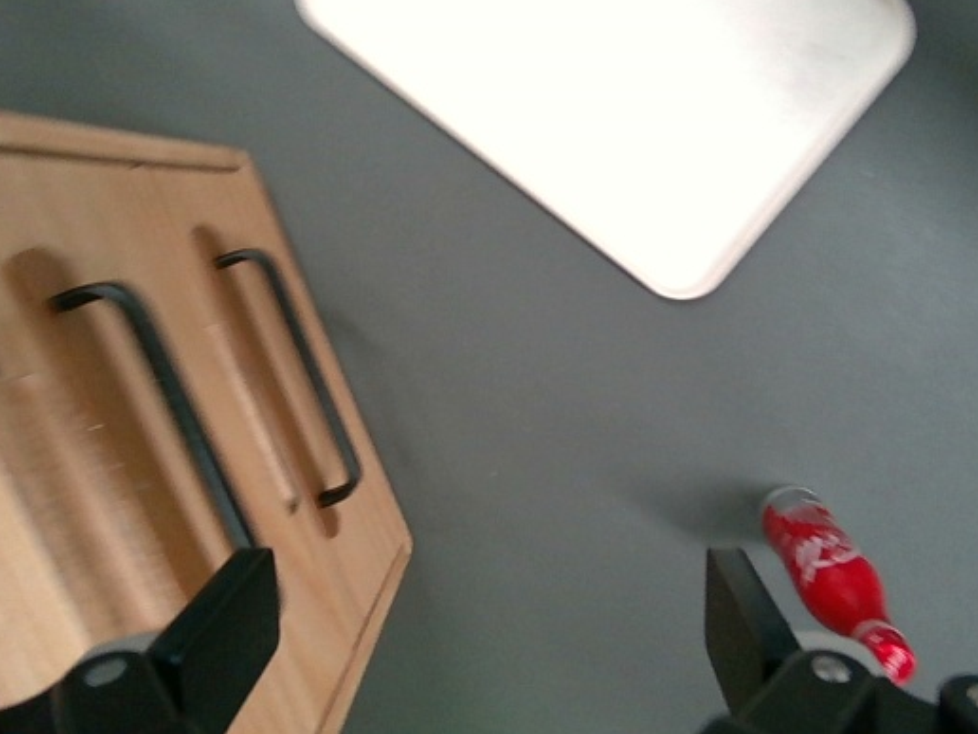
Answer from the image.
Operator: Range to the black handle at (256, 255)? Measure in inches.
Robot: 17.9 inches.
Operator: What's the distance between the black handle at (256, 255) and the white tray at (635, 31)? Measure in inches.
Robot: 12.2 inches.
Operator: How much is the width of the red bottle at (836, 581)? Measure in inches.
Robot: 2.0 inches.
